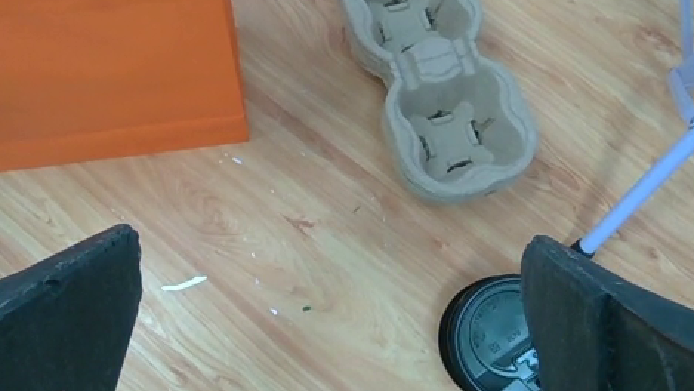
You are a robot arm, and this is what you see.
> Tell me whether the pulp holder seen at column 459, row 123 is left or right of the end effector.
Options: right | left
right
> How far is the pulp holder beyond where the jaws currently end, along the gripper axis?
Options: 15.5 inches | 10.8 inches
10.8 inches
